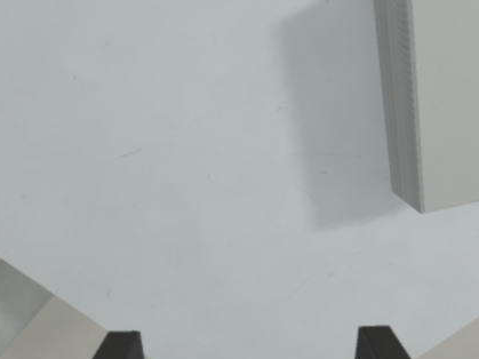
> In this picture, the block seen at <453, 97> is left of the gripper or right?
The answer is right.
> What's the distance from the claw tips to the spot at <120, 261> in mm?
I estimate 169 mm.
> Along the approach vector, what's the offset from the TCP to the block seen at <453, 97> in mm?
Roughly 88 mm.
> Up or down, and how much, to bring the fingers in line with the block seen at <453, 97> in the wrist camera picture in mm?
Should be 69 mm up.
